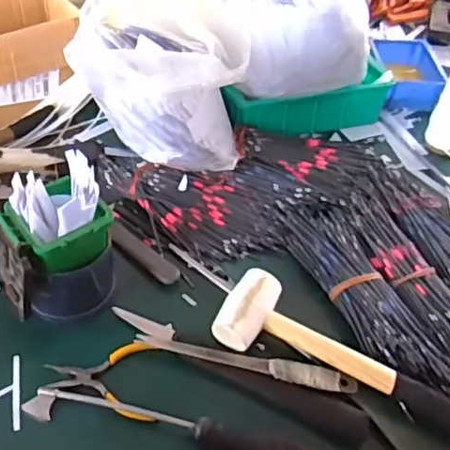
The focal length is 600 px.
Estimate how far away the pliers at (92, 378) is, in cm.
57.9
